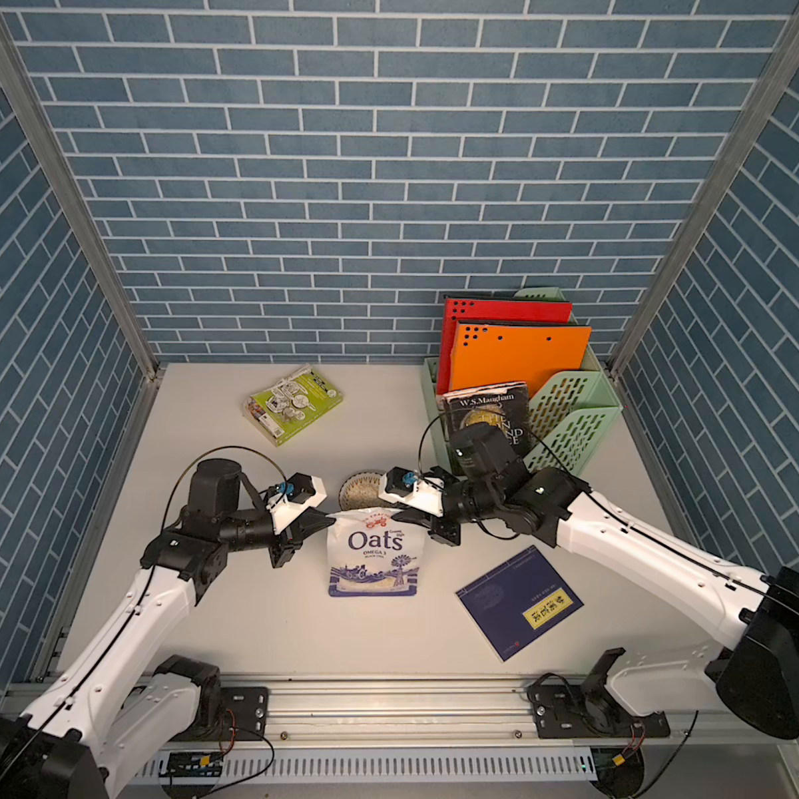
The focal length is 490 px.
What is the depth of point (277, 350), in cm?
123.9
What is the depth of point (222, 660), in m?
0.79
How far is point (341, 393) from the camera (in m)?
1.17
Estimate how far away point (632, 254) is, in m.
1.03
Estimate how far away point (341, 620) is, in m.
0.85
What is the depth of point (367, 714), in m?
0.77
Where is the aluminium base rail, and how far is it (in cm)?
(311, 716), 76.4 cm
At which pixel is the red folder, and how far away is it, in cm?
(457, 311), 93.5 cm
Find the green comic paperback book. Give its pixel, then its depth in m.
(280, 409), 1.107 m
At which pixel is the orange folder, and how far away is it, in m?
(482, 354), 0.904 m
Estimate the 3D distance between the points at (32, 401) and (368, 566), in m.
0.63
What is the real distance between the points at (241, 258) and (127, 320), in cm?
32.5
